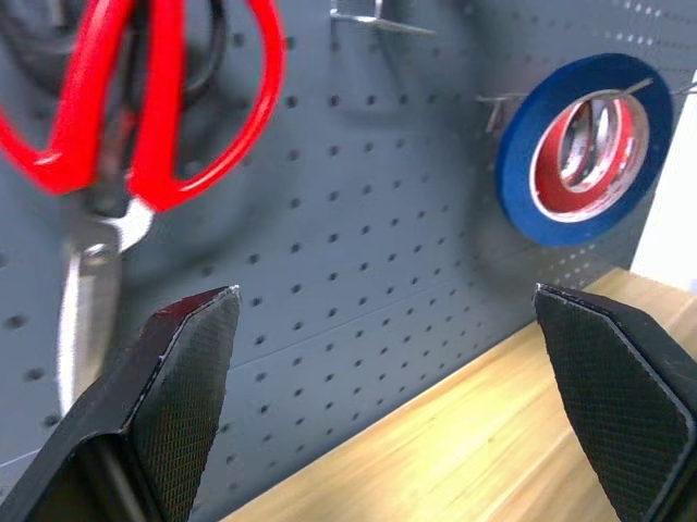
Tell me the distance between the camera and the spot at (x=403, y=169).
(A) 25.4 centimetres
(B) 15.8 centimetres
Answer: (A) 25.4 centimetres
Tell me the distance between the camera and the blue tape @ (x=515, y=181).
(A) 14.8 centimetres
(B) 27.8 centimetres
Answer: (B) 27.8 centimetres
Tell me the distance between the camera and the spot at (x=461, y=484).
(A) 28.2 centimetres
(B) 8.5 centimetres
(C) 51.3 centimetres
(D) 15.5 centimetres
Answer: (A) 28.2 centimetres
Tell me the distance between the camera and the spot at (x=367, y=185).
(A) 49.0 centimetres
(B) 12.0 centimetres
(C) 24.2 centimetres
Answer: (C) 24.2 centimetres
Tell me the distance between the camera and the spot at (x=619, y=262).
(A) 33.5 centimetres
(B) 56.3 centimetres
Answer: (B) 56.3 centimetres
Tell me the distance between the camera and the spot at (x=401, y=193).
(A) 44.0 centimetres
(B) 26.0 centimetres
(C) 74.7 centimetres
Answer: (B) 26.0 centimetres
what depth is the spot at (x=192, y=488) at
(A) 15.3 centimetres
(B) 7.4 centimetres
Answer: (B) 7.4 centimetres
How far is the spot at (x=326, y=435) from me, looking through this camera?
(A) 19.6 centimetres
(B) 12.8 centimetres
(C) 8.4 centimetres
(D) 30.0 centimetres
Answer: (D) 30.0 centimetres
